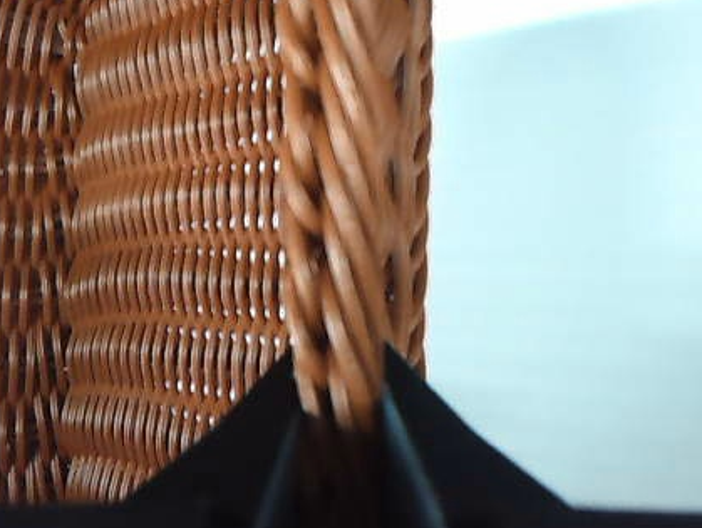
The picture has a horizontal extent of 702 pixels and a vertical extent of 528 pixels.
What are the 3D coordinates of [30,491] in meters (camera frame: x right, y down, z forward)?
(-0.099, 0.070, 0.239)

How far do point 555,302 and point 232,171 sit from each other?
18.7 cm

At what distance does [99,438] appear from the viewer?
233 mm

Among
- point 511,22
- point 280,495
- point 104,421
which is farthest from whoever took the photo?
point 511,22

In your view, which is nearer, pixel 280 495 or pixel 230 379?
pixel 280 495

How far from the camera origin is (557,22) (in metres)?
0.401

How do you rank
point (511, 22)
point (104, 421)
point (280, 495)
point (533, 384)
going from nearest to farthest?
1. point (280, 495)
2. point (104, 421)
3. point (533, 384)
4. point (511, 22)

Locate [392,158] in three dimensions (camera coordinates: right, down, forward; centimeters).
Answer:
(0.7, -1.7, 12.1)

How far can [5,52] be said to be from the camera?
0.241m

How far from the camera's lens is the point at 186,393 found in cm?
21.0

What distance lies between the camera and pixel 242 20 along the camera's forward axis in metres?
0.207

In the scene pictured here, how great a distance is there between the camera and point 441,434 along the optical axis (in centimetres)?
9.8

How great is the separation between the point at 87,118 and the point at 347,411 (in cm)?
17.9

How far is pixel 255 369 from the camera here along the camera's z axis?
0.643ft

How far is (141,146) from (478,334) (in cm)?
18.7

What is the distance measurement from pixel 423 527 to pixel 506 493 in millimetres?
11

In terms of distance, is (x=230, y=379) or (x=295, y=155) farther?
(x=230, y=379)

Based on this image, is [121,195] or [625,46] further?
[625,46]

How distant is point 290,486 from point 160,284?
129mm

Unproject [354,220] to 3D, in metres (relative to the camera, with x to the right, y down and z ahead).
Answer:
(0.000, -0.006, 0.108)

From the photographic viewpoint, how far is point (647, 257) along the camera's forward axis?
1.073 ft

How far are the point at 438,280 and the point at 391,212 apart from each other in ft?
0.842

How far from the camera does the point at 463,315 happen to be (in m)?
0.359
